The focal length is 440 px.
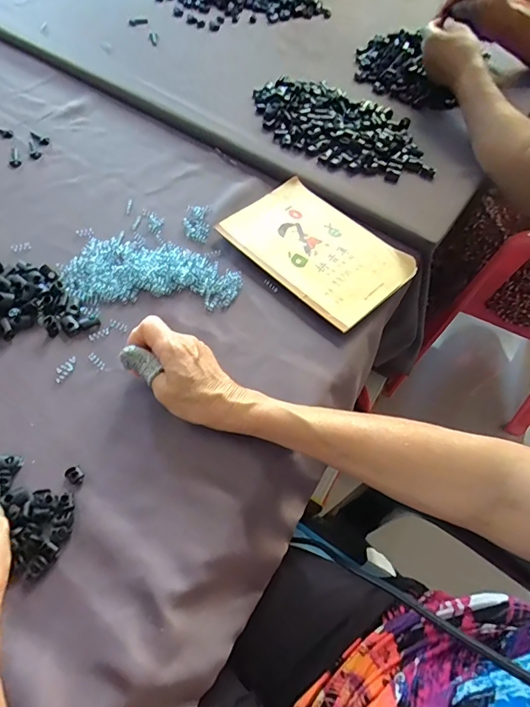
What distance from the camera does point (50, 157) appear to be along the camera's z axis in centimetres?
61.0

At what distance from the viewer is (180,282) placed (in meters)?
0.49

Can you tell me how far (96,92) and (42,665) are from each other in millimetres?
763

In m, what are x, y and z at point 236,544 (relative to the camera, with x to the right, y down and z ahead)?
(-0.024, 0.160, 0.366)

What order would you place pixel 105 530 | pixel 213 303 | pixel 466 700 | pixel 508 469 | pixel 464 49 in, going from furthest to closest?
pixel 464 49
pixel 213 303
pixel 105 530
pixel 508 469
pixel 466 700

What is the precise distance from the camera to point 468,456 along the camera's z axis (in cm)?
31.4

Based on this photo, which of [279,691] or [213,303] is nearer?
[279,691]

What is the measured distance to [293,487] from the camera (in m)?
0.42

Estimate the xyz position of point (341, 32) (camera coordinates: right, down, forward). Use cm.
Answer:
(17.5, -73.6, 100.2)

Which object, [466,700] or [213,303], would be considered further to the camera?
[213,303]

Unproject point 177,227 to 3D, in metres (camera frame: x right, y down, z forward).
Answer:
(-0.110, -0.159, 0.551)

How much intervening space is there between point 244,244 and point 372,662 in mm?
428

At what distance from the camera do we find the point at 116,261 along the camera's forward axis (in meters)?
0.50

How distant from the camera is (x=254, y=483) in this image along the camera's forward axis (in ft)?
1.26

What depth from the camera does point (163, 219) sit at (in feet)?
1.82

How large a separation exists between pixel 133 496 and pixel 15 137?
56.1cm

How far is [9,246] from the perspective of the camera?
20.09 inches

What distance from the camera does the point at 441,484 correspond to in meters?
0.32

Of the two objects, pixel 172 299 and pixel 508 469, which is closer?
pixel 508 469

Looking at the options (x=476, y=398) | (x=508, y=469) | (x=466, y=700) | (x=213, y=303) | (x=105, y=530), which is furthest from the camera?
(x=476, y=398)

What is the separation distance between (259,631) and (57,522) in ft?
0.68

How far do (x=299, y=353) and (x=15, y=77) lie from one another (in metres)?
0.68

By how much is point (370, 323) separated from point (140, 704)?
0.39m
